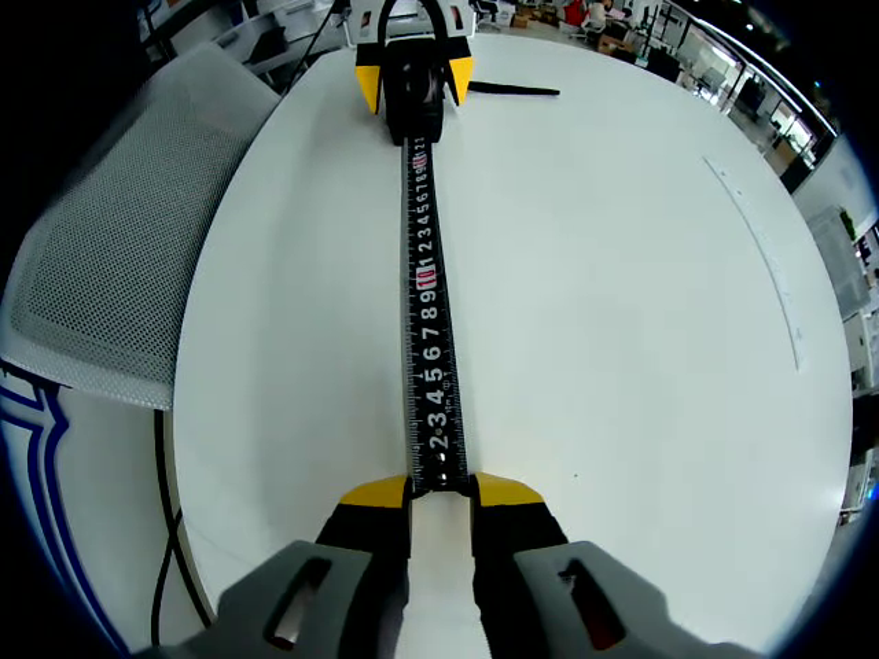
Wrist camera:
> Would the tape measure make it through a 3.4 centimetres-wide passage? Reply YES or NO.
YES
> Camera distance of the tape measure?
around 12.5 centimetres
